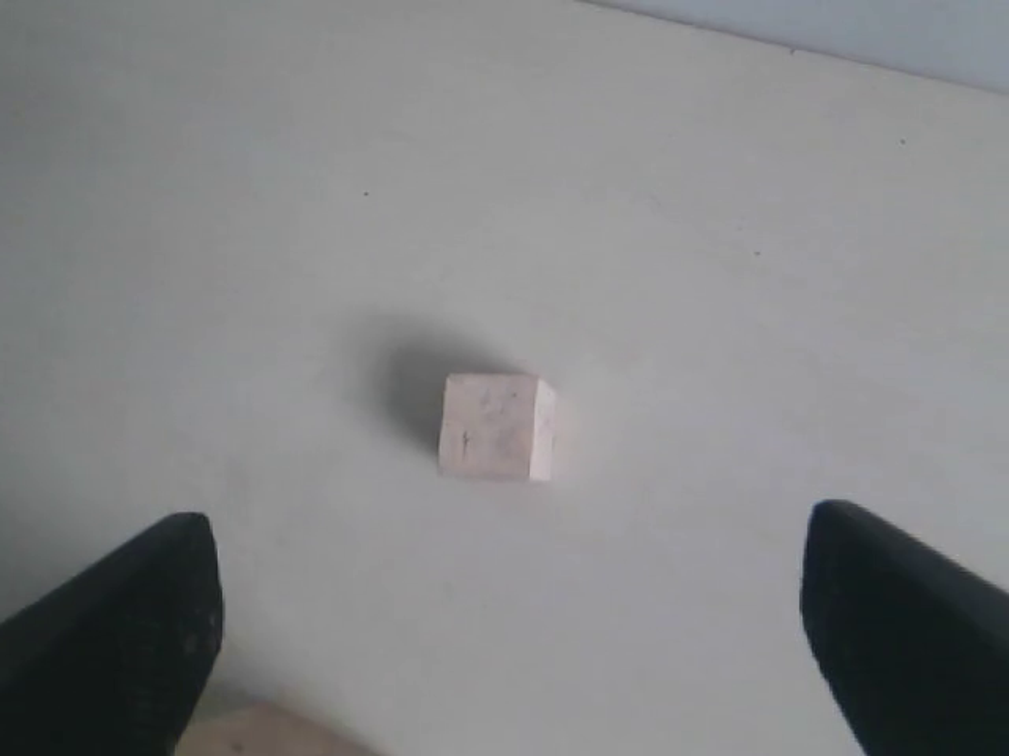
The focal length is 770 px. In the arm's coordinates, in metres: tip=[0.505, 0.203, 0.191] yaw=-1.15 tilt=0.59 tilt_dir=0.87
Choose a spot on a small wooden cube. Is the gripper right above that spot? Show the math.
Small wooden cube: pixel (498, 416)
Where the gripper would land: (637, 511)
Offset right in the image ≈ -0.052 m
Offset up in the image ≈ 0.039 m
Image right, in the arm's axes = (cos(yaw), sin(yaw)) = (cos(-1.15), sin(-1.15)) = (0.408, -0.913)
Image up, in the arm's axes = (-sin(yaw), cos(yaw)) = (0.913, 0.408)
Move = offset right × image right + offset up × image up = -0.052 × (0.408, -0.913) + 0.039 × (0.913, 0.408) = (0.014, 0.063) m
Target = tip + move = (0.505, 0.203) + (0.014, 0.063) = (0.519, 0.266) m
Distance to move = √(0.014² + 0.063²) = 0.065 m
Lined up (within 0.02 m)? 0.065 ≥ 0.02, so no
